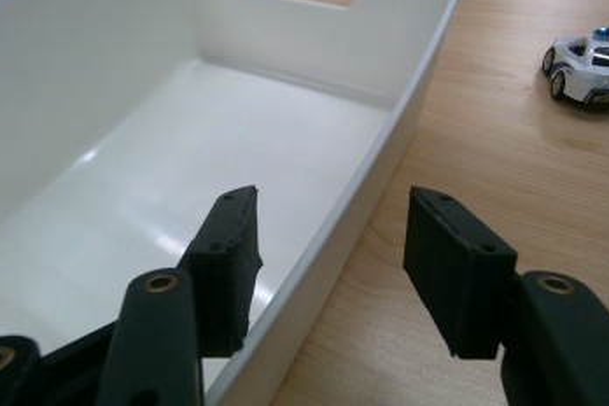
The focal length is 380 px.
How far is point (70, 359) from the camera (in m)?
0.06
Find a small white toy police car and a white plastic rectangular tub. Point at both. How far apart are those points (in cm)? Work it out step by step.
Small white toy police car: pixel (594, 67), depth ≈ 21.5 cm
White plastic rectangular tub: pixel (130, 100), depth ≈ 25.3 cm
Difference across the image ≈ 28.1 cm
Depth difference = 25.3 - 21.5 = 3.8 cm
Straight-line distance = √(difference across the image² + depth difference²) = √(28.1² + 3.8²) = 28.4 cm
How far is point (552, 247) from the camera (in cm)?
18.1
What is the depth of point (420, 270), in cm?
9.6
